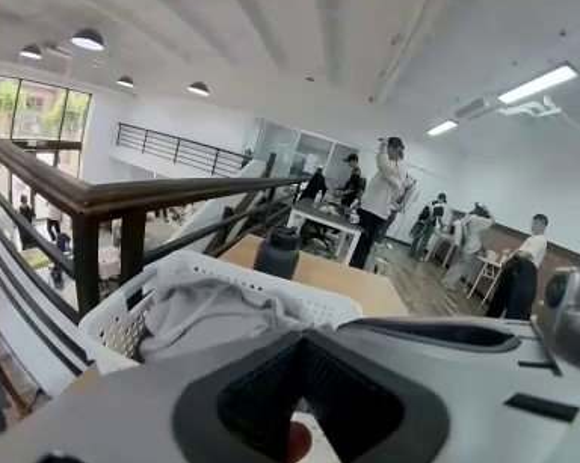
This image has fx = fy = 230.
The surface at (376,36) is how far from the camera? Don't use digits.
two hundred sixty-three centimetres
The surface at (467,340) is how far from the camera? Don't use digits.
ten centimetres
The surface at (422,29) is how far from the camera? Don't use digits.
one hundred ninety-two centimetres
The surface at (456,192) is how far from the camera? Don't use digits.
four hundred fifty-seven centimetres
